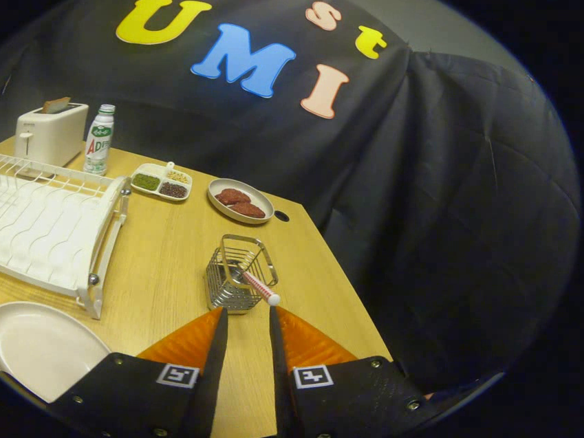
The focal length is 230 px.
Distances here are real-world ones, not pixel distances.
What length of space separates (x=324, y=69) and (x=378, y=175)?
23.31 inches

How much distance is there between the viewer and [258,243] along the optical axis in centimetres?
32.4

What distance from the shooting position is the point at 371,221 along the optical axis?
98.4 cm

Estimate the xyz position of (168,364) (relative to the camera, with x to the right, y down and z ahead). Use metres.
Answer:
(-0.045, 0.066, 0.060)

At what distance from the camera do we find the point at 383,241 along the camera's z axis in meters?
0.954

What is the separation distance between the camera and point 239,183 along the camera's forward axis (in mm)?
655

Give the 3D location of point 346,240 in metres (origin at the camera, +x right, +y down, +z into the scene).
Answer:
(0.263, 0.115, 1.056)

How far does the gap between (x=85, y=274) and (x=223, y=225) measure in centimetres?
35.5

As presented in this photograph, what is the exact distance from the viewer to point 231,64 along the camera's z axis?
2.000 ft

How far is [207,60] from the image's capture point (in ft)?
1.853

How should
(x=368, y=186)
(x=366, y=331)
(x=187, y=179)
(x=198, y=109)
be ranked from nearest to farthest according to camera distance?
(x=366, y=331), (x=187, y=179), (x=198, y=109), (x=368, y=186)

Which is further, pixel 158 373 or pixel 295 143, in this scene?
pixel 295 143

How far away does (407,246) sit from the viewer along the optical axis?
850 mm

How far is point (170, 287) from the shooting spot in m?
0.265

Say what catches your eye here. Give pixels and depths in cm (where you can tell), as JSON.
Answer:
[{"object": "plate", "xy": [40, 347]}, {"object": "empty dish rack", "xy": [26, 220]}, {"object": "wire basket", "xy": [239, 274]}, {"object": "counter", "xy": [168, 254], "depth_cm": 31.6}]

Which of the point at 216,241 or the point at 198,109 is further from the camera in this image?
the point at 198,109

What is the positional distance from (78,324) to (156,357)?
16.9cm

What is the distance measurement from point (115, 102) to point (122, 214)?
594 mm
